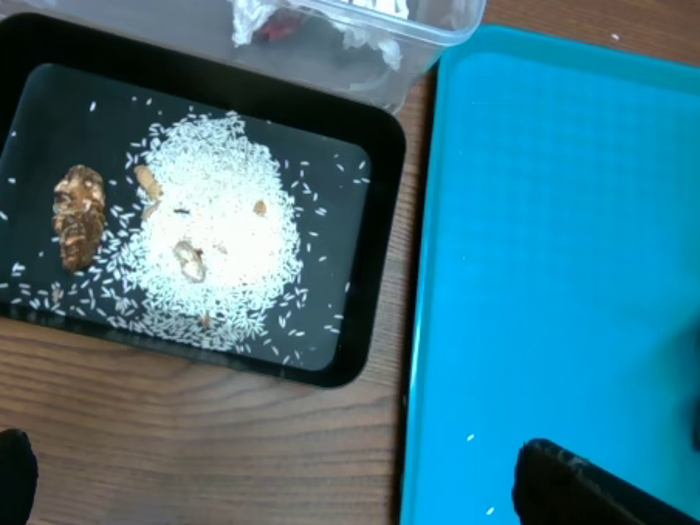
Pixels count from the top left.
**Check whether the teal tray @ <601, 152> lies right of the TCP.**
Yes

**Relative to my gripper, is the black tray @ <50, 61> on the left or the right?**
left

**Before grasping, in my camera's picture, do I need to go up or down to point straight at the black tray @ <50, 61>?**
up

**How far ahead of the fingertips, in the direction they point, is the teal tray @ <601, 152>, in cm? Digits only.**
32.9

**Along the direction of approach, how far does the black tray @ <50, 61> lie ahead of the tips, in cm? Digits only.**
29.9

